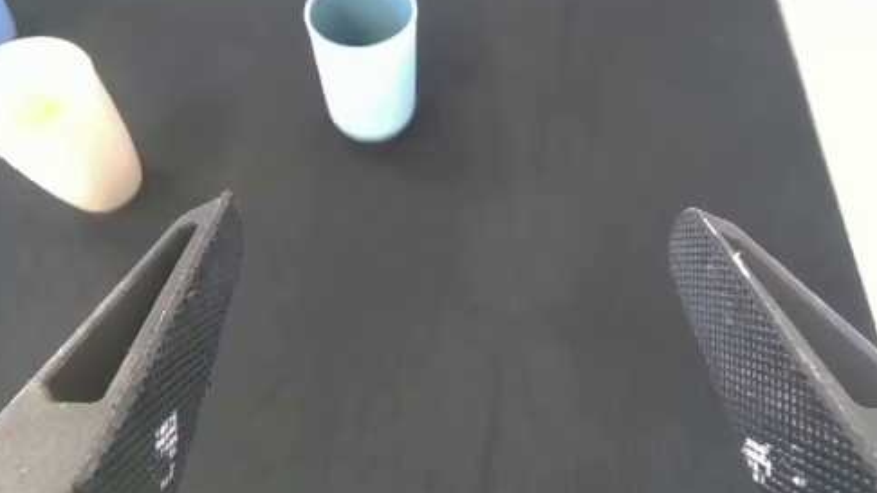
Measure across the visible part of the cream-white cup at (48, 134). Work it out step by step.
Physical size ≈ 8.1 cm
Edge pixels: (19, 171), (96, 73)
Apparent size = sqrt((96 - 19)^2 + (171 - 73)^2) = 125 px
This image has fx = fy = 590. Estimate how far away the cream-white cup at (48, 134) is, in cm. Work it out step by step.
Depth = focal length * physical size / apparent size = 590 * 8.1 / 125 = 38.2 cm
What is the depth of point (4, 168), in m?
0.45
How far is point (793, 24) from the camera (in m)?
0.53
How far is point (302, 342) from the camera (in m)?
0.37
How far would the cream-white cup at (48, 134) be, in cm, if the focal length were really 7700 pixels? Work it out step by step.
Depth = focal length * physical size / apparent size = 7700 * 8.1 / 125 = 499.0 cm
